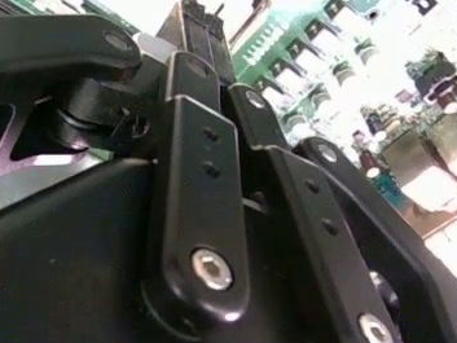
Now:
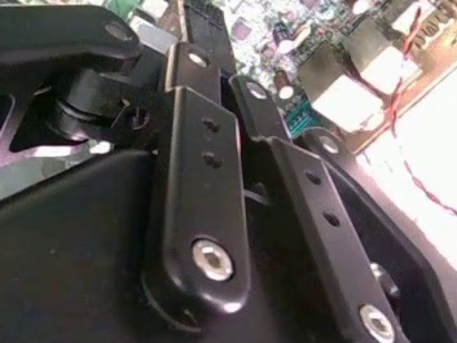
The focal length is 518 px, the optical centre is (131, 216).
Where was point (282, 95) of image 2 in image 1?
[369, 174]
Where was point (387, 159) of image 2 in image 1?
out of view
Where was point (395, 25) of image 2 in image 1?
out of view
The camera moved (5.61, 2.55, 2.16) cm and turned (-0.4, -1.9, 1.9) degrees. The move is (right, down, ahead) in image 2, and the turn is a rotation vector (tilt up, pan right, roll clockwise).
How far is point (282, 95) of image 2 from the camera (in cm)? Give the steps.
In image 1: (369, 174)
Lens distortion: small
With the camera's turn undone = (369, 174) rotated by (0.4, 1.9, -1.9) degrees = (389, 161)
Disparity in x = 389 - 282 = 107 px
Pixels from centre = 389 - 131 = 258 px
Depth = (focal length * move right - pixels from centre * move ahead) / disparity = (518 * 5.61 - 258 * 2.16) / 107 = (2905.98 - 557.28) / 107 = 2348.7 / 107 = 22.0 cm
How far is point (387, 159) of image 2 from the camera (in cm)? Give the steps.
In image 1: out of view, so can't triangulate
Estimated depth ≈ 19.3 cm
